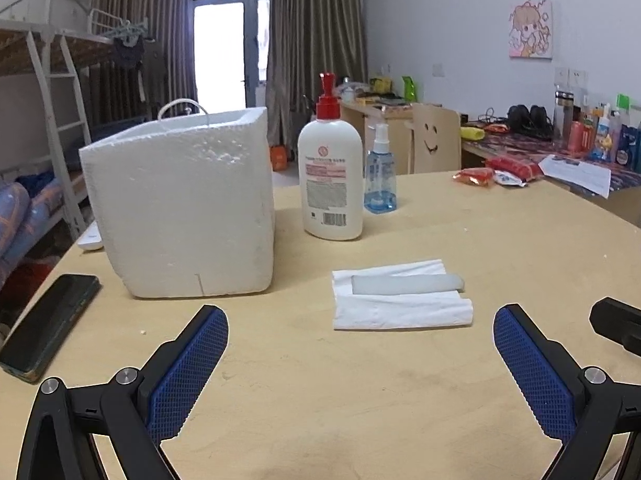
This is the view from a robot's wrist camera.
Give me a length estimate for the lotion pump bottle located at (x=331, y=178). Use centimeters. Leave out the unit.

19.9

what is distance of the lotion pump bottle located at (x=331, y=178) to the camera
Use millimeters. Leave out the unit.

363

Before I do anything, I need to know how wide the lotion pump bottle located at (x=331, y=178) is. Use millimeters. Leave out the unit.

75

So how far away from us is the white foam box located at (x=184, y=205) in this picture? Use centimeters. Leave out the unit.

24.5

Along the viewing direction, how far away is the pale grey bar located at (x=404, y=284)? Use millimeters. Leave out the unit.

299

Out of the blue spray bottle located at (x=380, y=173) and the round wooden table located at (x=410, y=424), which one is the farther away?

blue spray bottle

